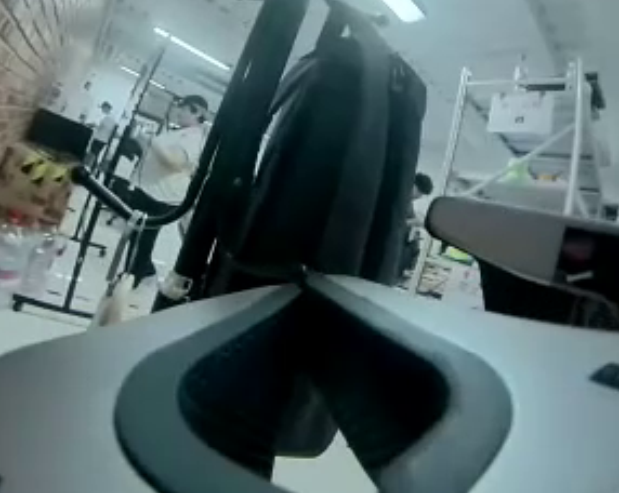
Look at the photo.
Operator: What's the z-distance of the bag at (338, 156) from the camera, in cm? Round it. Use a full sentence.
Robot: The bag at (338, 156) is at a depth of 26 cm.
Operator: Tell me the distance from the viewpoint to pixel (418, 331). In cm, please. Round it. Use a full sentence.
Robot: The camera sees pixel (418, 331) at a depth of 8 cm.
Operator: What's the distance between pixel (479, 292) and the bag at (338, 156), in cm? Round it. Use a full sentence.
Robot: The distance separating pixel (479, 292) and the bag at (338, 156) is roughly 130 cm.
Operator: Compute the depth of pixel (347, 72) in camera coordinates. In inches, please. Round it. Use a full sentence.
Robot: The range from the camera to pixel (347, 72) is 10 in.
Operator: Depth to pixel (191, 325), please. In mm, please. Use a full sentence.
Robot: In camera coordinates, pixel (191, 325) has a depth of 87 mm.
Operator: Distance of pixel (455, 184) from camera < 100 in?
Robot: Yes
